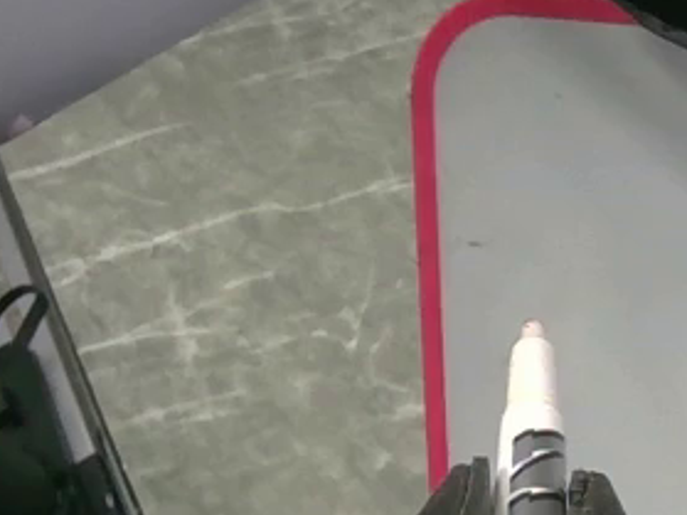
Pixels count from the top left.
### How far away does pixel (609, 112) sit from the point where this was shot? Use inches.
8.9

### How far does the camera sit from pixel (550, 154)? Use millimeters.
235

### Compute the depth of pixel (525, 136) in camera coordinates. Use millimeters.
237

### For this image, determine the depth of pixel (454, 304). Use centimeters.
25.9

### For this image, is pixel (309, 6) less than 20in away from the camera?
No.

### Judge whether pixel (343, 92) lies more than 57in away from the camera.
No.

